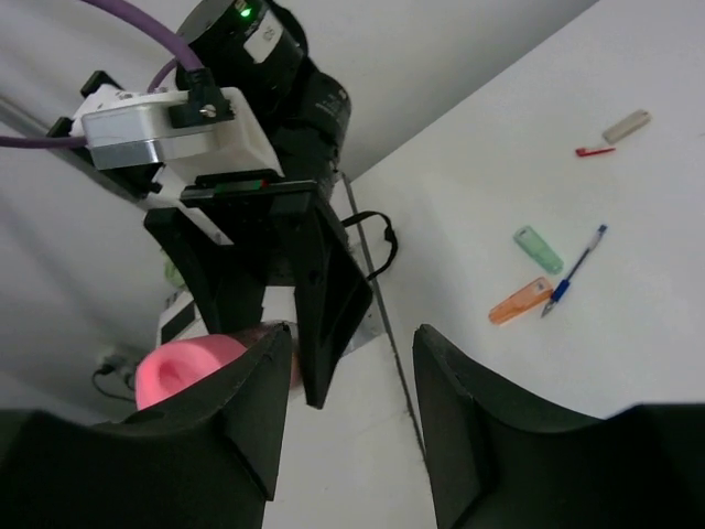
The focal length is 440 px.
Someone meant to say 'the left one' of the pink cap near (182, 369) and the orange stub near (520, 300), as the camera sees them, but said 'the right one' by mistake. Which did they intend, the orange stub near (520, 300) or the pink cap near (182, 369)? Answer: the pink cap
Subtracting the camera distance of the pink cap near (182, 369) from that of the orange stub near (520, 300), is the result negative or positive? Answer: positive
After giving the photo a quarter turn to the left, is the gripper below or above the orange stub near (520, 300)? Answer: below
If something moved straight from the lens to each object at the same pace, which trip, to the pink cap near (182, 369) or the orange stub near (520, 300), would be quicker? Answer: the pink cap
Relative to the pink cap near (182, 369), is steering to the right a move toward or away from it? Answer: away from
